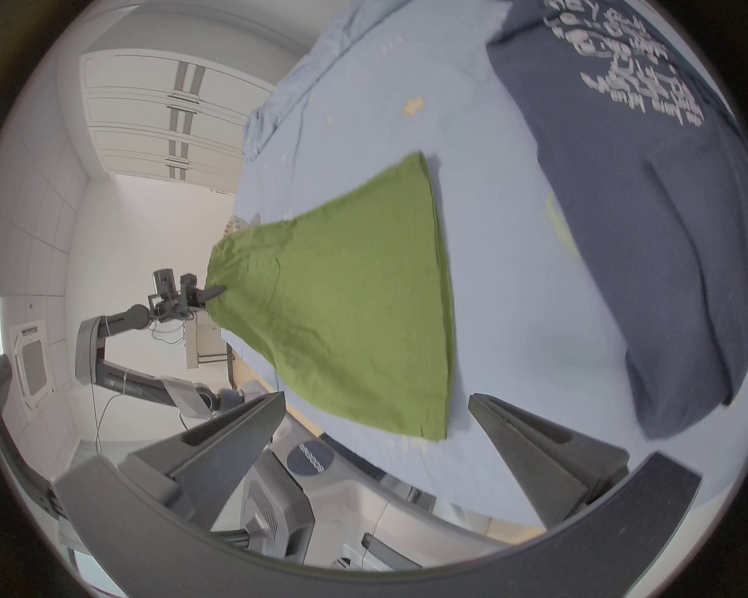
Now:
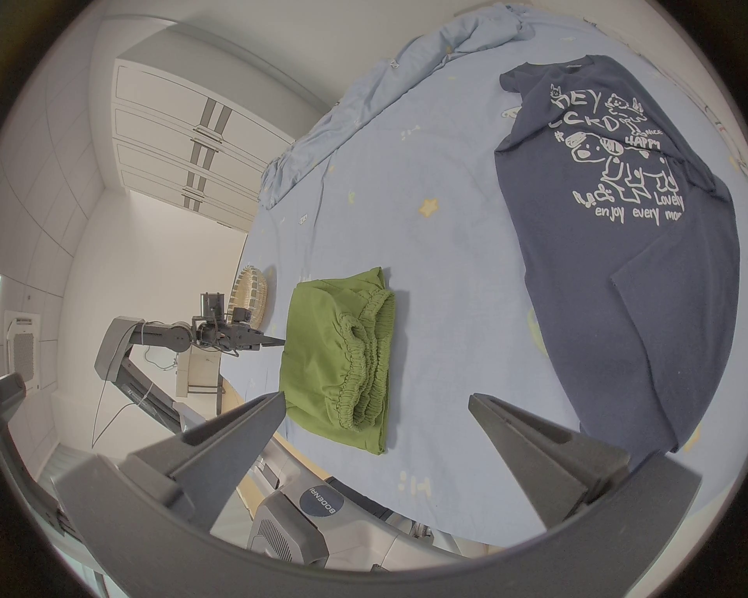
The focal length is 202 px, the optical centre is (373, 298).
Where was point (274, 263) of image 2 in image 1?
[259, 210]
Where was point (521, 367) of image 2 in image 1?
[544, 272]
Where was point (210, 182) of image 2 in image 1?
[192, 147]
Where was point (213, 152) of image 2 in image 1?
[192, 115]
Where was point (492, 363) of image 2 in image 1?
[502, 269]
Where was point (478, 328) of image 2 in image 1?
[481, 224]
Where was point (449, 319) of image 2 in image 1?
[442, 218]
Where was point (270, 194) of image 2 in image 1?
[253, 144]
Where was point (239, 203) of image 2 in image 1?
[226, 164]
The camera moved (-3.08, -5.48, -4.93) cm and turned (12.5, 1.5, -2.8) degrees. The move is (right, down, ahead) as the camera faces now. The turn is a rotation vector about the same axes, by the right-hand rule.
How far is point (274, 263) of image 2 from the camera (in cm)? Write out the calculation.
In image 1: (259, 210)
Lens distortion: too large to triangulate
Estimated depth ≈ 67.7 cm
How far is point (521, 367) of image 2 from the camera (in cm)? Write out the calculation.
In image 1: (544, 272)
Lens distortion: too large to triangulate
Estimated depth ≈ 16.5 cm
